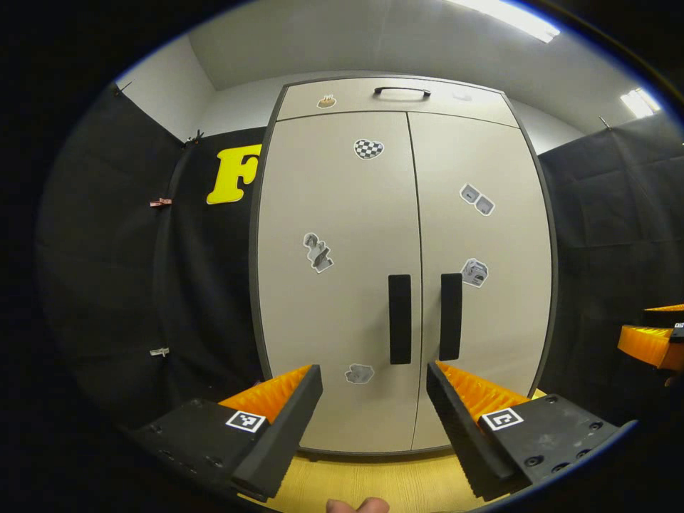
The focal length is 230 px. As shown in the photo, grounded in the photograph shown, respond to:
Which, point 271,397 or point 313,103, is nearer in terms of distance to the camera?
point 271,397

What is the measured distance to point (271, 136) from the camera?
0.36 metres

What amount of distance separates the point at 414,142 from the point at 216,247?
817 millimetres

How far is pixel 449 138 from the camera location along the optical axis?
313 millimetres

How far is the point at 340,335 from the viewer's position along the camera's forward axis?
306mm

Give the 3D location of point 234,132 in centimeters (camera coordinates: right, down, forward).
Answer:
(-55.4, -68.4, 87.3)

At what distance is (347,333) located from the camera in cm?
30.5

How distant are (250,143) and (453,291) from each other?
41.51 inches

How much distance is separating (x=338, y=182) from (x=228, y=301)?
0.74 meters

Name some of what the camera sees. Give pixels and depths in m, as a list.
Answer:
- cabinet [345,285]: 0.311 m

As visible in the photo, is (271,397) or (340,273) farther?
(340,273)

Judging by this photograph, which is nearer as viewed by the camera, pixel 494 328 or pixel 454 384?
pixel 454 384

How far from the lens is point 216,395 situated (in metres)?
0.76

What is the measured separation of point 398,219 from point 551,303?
326mm

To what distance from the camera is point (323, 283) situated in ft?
1.04

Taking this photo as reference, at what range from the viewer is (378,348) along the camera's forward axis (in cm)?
29.8

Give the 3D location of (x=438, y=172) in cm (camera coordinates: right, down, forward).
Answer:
(14.7, -15.2, 31.1)

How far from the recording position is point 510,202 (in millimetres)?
291
